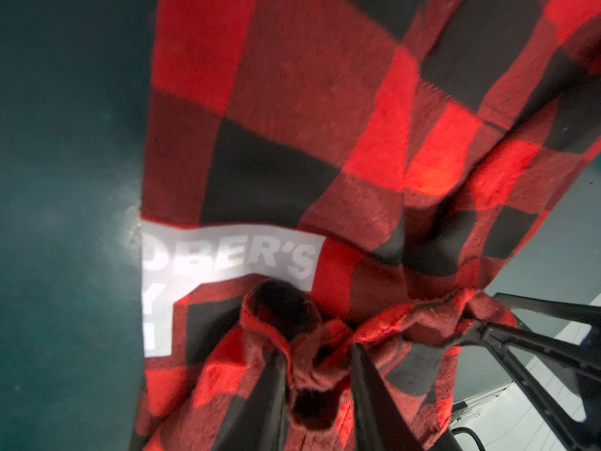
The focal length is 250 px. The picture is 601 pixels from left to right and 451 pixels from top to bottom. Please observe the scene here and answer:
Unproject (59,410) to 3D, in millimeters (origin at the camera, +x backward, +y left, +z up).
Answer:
(-140, 122, -88)

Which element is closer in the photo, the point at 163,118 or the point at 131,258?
the point at 163,118

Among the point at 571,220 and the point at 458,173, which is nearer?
the point at 458,173

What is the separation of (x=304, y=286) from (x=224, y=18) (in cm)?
9.7

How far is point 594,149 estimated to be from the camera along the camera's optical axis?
12.7 centimetres

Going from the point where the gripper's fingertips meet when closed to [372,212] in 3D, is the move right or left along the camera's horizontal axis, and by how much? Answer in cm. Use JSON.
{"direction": "right", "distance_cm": 2.4}

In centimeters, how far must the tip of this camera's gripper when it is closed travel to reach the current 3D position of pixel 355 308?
3.5

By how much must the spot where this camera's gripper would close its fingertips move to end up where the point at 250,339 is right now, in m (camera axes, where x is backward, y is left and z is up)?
(-0.018, 0.028, 0.003)

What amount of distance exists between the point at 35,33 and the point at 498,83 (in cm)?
16.0

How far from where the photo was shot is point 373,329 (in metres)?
0.112

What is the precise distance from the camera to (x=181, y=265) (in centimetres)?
10.0

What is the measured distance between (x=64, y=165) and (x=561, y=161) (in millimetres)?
221

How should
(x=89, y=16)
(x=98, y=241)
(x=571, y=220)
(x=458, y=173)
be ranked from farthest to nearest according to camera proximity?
(x=571, y=220) > (x=458, y=173) > (x=98, y=241) > (x=89, y=16)

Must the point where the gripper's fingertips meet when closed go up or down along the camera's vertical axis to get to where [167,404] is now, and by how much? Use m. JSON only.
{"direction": "down", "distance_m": 0.035}

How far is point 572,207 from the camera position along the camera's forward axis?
0.210m

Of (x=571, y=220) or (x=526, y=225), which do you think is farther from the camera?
(x=571, y=220)

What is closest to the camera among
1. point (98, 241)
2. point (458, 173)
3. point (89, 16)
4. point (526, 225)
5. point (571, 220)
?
point (89, 16)

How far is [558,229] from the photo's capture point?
0.224 meters

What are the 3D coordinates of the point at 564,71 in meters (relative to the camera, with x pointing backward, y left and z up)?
(-0.115, -0.132, 0.072)

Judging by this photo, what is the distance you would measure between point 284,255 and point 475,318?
0.137 metres

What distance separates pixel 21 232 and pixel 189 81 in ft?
0.245

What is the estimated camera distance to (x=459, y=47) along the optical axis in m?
0.089

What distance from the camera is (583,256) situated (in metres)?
0.287

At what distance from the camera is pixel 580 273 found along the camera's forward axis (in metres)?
0.318

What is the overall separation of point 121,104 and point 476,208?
0.544 ft

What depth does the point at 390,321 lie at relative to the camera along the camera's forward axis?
4.48 inches

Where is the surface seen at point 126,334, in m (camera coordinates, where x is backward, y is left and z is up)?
(-0.127, 0.082, -0.048)
